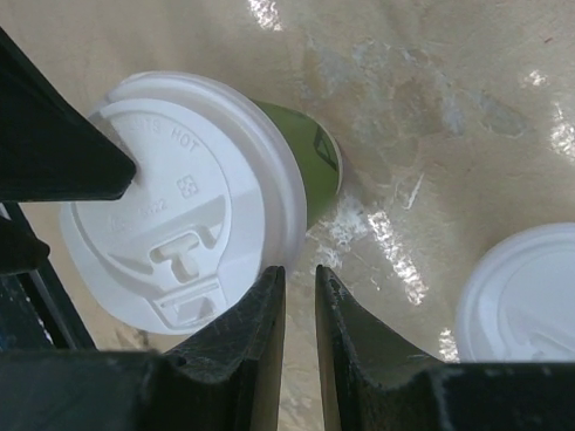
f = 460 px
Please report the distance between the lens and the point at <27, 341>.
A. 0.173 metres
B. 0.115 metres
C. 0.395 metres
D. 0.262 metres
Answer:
C
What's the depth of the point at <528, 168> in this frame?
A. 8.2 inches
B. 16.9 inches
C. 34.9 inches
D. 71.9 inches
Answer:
A
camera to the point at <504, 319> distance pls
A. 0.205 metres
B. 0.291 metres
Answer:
A
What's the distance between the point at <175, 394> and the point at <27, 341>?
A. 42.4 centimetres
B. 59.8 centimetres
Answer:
A
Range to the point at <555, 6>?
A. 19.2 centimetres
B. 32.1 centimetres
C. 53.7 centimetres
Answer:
A
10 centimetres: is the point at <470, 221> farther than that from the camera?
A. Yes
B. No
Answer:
A
